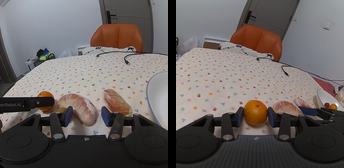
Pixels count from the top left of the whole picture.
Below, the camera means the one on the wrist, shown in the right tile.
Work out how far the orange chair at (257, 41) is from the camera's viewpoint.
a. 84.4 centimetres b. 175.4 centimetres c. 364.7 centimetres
a
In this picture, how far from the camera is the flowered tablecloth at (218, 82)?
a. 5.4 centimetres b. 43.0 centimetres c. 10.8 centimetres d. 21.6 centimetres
d
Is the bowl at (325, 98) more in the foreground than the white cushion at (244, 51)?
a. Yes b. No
a
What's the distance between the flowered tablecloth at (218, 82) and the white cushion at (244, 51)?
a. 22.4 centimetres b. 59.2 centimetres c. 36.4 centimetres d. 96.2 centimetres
b
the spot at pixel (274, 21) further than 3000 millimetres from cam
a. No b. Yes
a
